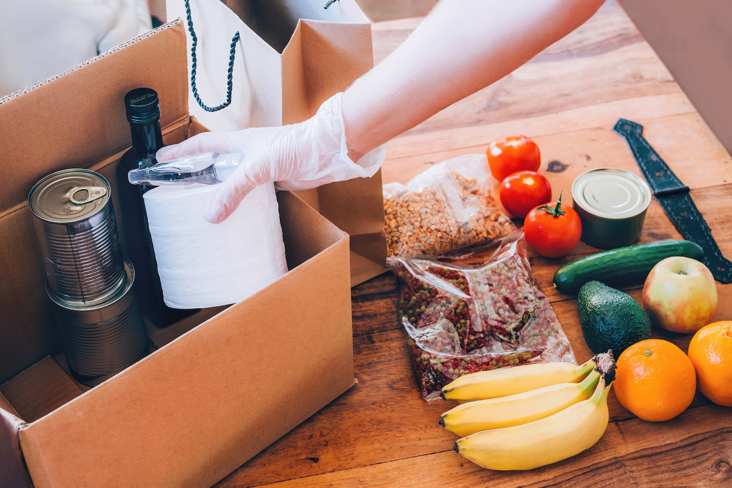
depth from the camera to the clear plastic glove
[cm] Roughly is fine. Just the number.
65
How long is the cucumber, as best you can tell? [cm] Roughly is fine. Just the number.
16
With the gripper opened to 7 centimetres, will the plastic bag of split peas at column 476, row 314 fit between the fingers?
No.
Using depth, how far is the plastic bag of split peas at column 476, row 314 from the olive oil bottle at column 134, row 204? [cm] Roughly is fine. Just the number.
36
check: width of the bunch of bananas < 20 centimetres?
Yes.
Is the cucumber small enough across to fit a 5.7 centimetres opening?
Yes.
